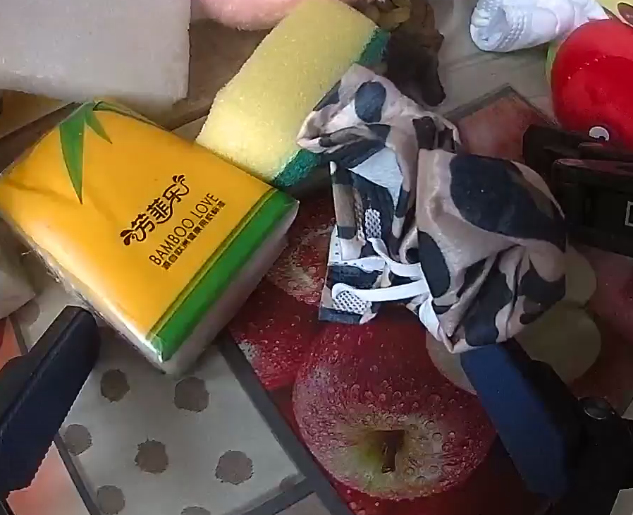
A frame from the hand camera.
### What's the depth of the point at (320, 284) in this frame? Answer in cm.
roughly 12.1 cm

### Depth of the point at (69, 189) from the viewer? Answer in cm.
roughly 9.4 cm

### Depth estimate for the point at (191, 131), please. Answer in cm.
roughly 14.2 cm

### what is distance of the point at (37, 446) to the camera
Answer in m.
roughly 0.070 m

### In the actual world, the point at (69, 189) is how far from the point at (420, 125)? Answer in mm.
roughly 84 mm

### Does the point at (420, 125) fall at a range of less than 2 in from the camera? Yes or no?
no

